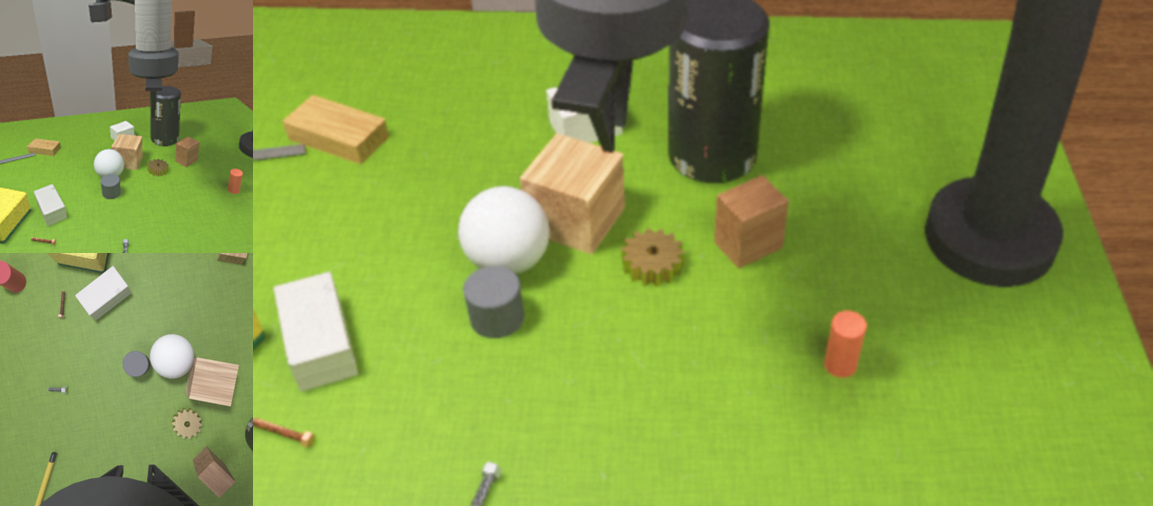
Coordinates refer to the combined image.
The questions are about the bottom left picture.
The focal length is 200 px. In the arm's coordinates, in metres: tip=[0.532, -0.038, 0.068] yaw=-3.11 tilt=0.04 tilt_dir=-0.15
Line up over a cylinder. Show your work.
Cylinder: at (136, 363)
Where the gripper would land: (151, 416)
Error right in the image ~ -0.016 m
Error up in the image ~ 0.077 m
Image right, in the arm's axes = (cos(yaw), sin(yaw)) = (cos(-3.11), sin(-3.11)) = (-1.000, -0.032)
Image up, in the arm's axes = (-sin(yaw), cos(yaw)) = (0.032, -1.000)
Move = error right * image right + error up * image up = -0.016 * (-1.000, -0.032) + 0.077 * (0.032, -1.000) = (0.018, -0.076) m
New position = tip + move = (0.532, -0.038) + (0.018, -0.076) = (0.550, -0.114) m
Distance to move = sqrt(0.018**2 + (-0.076)**2) = 0.078 m
Lined up before moving (within 0.02 m)? 0.078 >= 0.02, so no
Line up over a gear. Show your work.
Gear: at (188, 427)
Where the gripper would land: (151, 416)
Error right in the image ~ 0.052 m
Error up in the image ~ -0.013 m
Image right, in the arm's axes = (cos(yaw), sin(yaw)) = (cos(-3.11), sin(-3.11)) = (-1.000, -0.032)
Image up, in the arm's axes = (-sin(yaw), cos(yaw)) = (0.032, -1.000)
Move = error right * image right + error up * image up = 0.052 * (-1.000, -0.032) + (-0.013) * (0.032, -1.000) = (-0.052, 0.011) m
New position = tip + move = (0.532, -0.038) + (-0.052, 0.011) = (0.480, -0.027) m
Distance to move = sqrt((-0.052)**2 + 0.011**2) = 0.053 m
Lined up before moving (within 0.02 m)? 0.053 >= 0.02, so no
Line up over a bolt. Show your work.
Bolt: at (59, 389)
Where the gripper would land: (151, 416)
Error right in the image ~ -0.131 m
Error up in the image ~ 0.043 m
Image right, in the arm's axes = (cos(yaw), sin(yaw)) = (cos(-3.11), sin(-3.11)) = (-1.000, -0.032)
Image up, in the arm's axes = (-sin(yaw), cos(yaw)) = (0.032, -1.000)
Move = error right * image right + error up * image up = -0.131 * (-1.000, -0.032) + 0.043 * (0.032, -1.000) = (0.132, -0.039) m
New position = tip + move = (0.532, -0.038) + (0.132, -0.039) = (0.664, -0.077) m
Distance to move = sqrt(0.132**2 + (-0.039)**2) = 0.138 m
Lined up before moving (within 0.02 m)? 0.138 >= 0.02, so no
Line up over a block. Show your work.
Block: at (212, 381)
Where the gripper would land: (151, 416)
Error right in the image ~ 0.077 m
Error up in the image ~ 0.054 m
Image right, in the arm's axes = (cos(yaw), sin(yaw)) = (cos(-3.11), sin(-3.11)) = (-1.000, -0.032)
Image up, in the arm's axes = (-sin(yaw), cos(yaw)) = (0.032, -1.000)
Move = error right * image right + error up * image up = 0.077 * (-1.000, -0.032) + 0.054 * (0.032, -1.000) = (-0.075, -0.056) m
New position = tip + move = (0.532, -0.038) + (-0.075, -0.056) = (0.457, -0.094) m
Distance to move = sqrt((-0.075)**2 + (-0.056)**2) = 0.094 m
Lined up before moving (within 0.02 m)? 0.094 >= 0.02, so no
